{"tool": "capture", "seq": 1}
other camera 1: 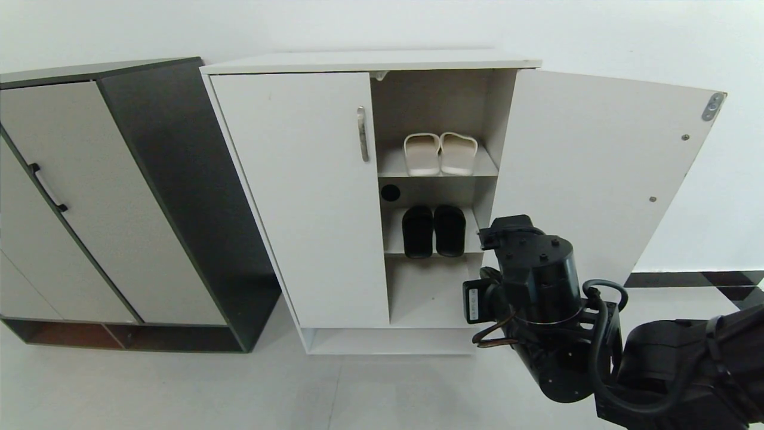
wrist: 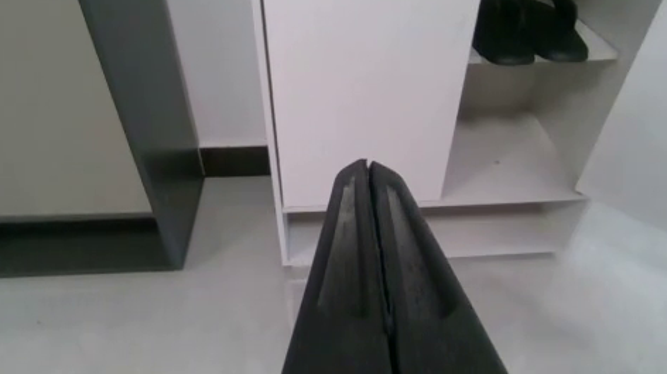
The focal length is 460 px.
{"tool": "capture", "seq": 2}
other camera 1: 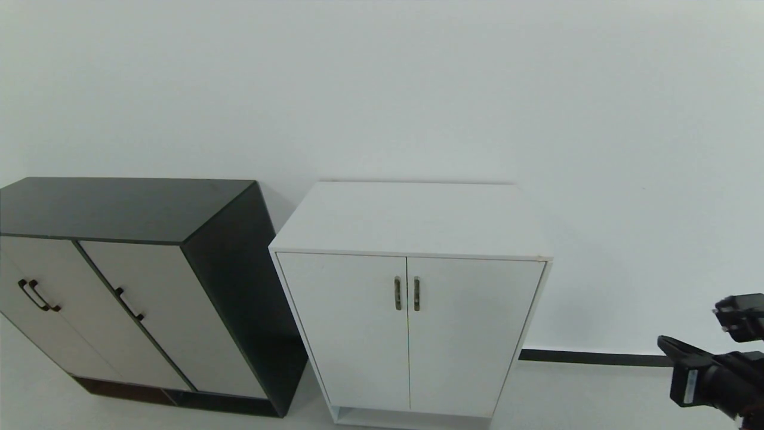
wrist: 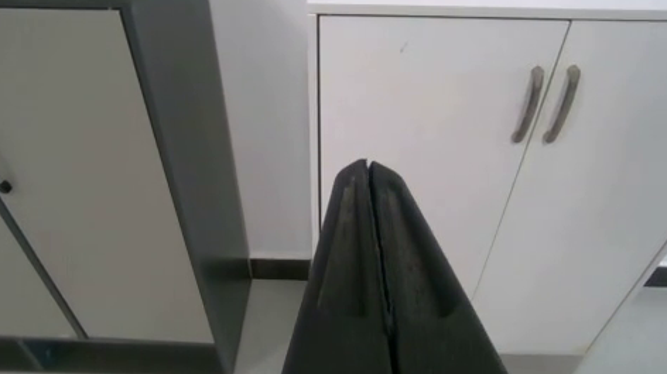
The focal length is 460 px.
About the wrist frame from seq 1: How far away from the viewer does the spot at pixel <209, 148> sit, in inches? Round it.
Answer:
30 inches
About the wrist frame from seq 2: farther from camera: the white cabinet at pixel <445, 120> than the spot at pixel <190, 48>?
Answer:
no
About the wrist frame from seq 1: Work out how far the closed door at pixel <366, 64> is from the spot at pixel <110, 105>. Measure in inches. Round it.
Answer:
10 inches
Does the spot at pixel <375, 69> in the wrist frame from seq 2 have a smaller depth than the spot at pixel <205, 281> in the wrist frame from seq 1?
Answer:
yes
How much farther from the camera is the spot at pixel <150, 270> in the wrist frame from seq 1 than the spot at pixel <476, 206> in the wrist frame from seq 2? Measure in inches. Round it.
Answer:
6 inches
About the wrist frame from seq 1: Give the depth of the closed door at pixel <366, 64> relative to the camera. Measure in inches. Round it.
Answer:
18 inches
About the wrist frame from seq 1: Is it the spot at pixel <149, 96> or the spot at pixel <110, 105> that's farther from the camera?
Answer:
the spot at pixel <149, 96>
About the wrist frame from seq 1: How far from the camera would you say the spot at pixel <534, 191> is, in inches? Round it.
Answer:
23 inches
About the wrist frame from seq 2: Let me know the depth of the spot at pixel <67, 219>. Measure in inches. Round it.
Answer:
20 inches
